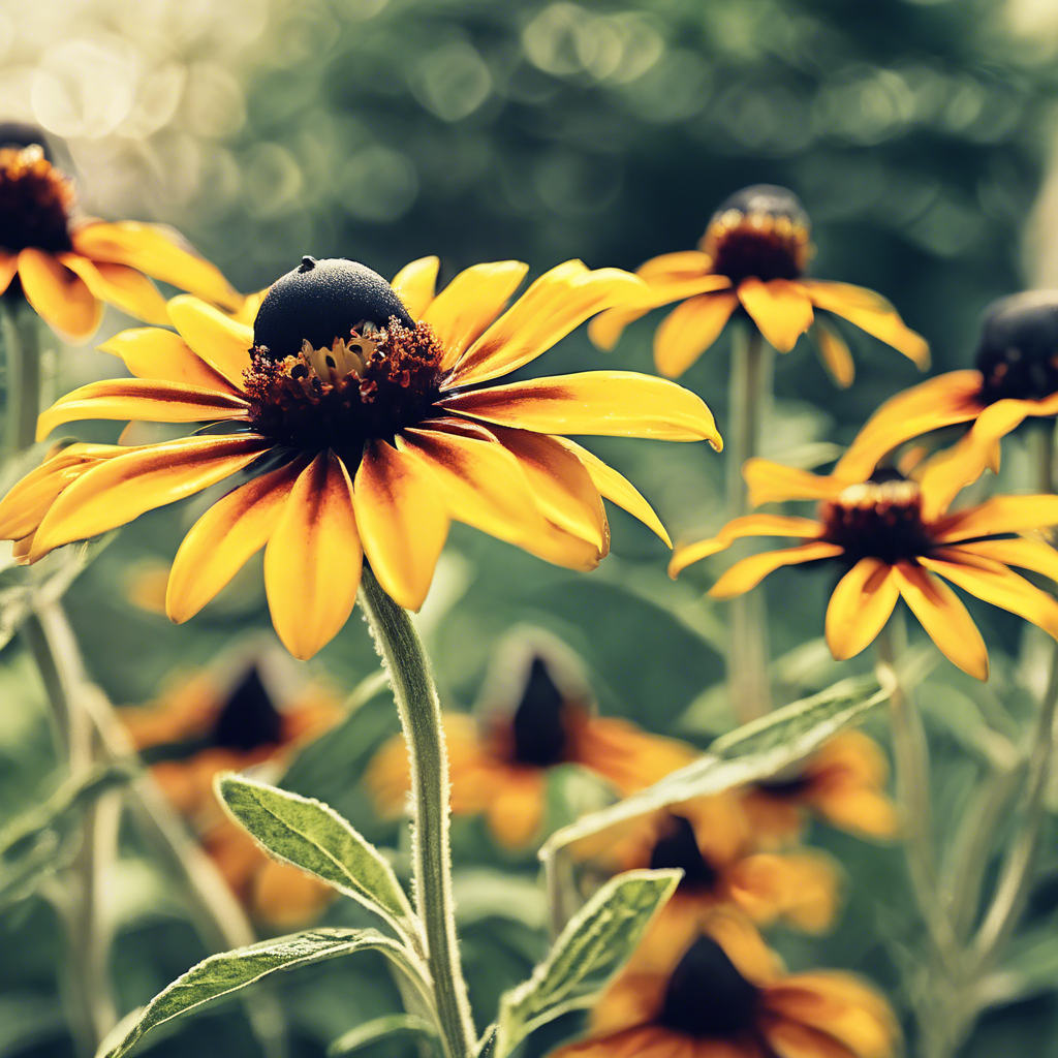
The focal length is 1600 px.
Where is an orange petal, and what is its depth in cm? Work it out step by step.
Position in the image: (141, 404)
Edge pixels: (41, 414), (245, 402)
Span in pixels = √((245 - 41)² + (414 - 402)²) = 204 px
Physical span ≈ 2.9 cm
Distance from the camera = focal length × physical span / span in pixels = 1600 × 2.9 / 204 = 22.7 cm
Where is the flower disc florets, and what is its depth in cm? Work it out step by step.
Position in the image: (877, 521)
Edge pixels: (820, 519), (923, 523)
Span in pixels = √((923 - 820)² + (523 - 519)²) = 103 px
Physical span ≈ 1.7 cm
Distance from the camera = focal length × physical span / span in pixels = 1600 × 1.7 / 103 = 26.4 cm
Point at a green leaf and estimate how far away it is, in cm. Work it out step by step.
Position in the image: (740, 756)
Edge pixels: (539, 851), (885, 690)
Span in pixels = √((885 - 539)² + (851 - 690)²) = 382 px
Physical span ≈ 5.6 cm
Distance from the camera = focal length × physical span / span in pixels = 1600 × 5.6 / 382 = 23.5 cm
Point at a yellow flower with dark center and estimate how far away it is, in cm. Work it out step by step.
Position in the image: (756, 289)
Edge pixels: (601, 314), (928, 346)
Span in pixels = √((928 - 601)² + (346 - 314)²) = 329 px
Physical span ≈ 6.3 cm
Distance from the camera = focal length × physical span / span in pixels = 1600 × 6.3 / 329 = 30.6 cm
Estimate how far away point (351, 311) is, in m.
0.228
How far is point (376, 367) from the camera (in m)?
0.225
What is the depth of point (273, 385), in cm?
22.4
